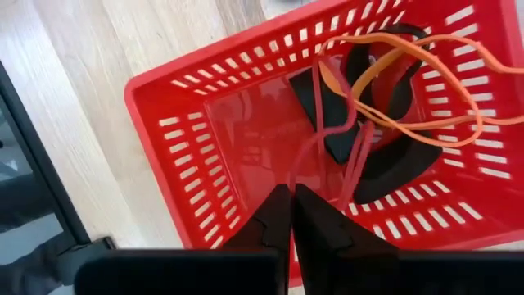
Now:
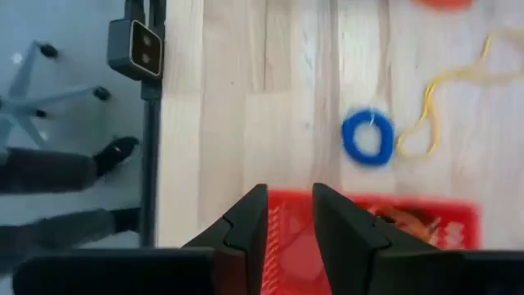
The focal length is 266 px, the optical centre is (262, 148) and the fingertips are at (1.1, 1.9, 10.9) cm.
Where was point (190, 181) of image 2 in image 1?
[77, 127]
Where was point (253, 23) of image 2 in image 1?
out of view
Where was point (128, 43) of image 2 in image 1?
out of view
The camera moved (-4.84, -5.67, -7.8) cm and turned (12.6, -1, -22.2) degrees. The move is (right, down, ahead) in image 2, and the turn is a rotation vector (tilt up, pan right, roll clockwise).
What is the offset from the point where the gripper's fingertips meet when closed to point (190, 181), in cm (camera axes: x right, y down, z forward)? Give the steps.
Match in image 1: (77, 127)
Lens distortion: small
Corrected for the turn = (77, 127) rotated by (-12.6, 1, 22.2) degrees = (97, 119)
Parallax in x = 97 − 190 = -93 px
Pixels from centre = 97 − 262 = -165 px
Depth = (focal length × move right − pixels from centre × move ahead) / parallax = (266 × (-4.84) − (-165) × (-7.8)) / (-93) = (-1287.44 − 1287) / (-93) = -2574.44 / (-93) = 27.7 cm
Right of the camera = (x − centre x) × depth / focal length = (190 − 262) × 27.7 / 266 = -7.5 cm
Down from the camera = (y − centre y) × depth / focal length = (181 − 148) × 27.7 / 266 = 3.4 cm
From the fingertips = (right, down, depth) − fingertips = (-7.5, 3.4, 27.7) − (1.1, 1.9, 10.9) = (-8.6, 1.5, 16.8) cm
Between the fingers? no
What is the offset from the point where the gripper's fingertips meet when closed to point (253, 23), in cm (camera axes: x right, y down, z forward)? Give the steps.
Match in image 1: out of view, so can't triangulate
Depth ≈ 27.3 cm
Right of the camera ≈ -1.0 cm
Down from the camera ≈ -13.0 cm
From the fingertips = (right, down, depth) − fingertips = (-1.0, -13.0, 27.3) − (1.1, 1.9, 10.9) = (-2.1, -14.9, 16.4) cm
Between the fingers? no
